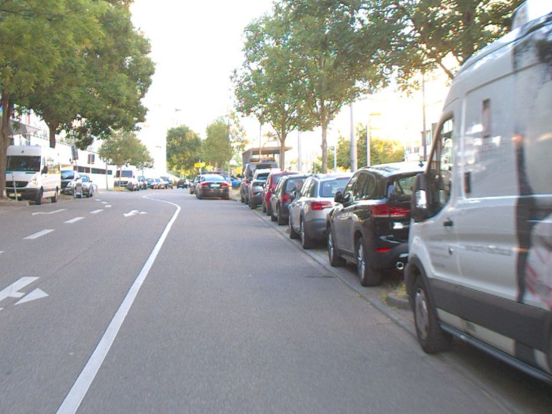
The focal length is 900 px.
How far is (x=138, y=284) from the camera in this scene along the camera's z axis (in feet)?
41.4

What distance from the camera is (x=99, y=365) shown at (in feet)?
24.3

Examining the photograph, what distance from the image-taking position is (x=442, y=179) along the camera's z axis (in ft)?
25.9

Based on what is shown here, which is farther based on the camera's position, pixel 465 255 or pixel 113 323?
pixel 113 323

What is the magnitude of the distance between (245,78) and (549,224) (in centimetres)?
3042

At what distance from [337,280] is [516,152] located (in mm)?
7865

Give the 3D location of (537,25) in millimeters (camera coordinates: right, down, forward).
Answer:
(1581, -1051, 5573)

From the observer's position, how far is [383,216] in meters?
12.1

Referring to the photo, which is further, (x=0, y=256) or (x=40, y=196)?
(x=40, y=196)

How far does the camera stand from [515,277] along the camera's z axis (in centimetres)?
591

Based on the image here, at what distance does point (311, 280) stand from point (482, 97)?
719 centimetres

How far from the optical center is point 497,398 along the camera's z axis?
6.59 m

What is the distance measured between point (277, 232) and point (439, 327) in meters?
15.7

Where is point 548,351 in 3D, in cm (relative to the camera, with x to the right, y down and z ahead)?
(160, 81, 549)

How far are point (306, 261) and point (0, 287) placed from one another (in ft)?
19.7

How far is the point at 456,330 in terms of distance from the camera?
24.1 ft

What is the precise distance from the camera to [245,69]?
3534cm

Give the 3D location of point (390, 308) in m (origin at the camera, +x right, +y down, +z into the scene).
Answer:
(1.32, 1.12, 10.66)

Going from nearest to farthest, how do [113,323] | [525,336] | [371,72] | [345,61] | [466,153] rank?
[525,336], [466,153], [113,323], [345,61], [371,72]

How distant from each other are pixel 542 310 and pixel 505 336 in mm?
830

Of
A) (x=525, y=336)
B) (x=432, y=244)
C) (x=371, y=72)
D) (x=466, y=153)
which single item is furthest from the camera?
(x=371, y=72)

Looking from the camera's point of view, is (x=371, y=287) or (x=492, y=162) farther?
(x=371, y=287)

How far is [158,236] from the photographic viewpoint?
2131cm
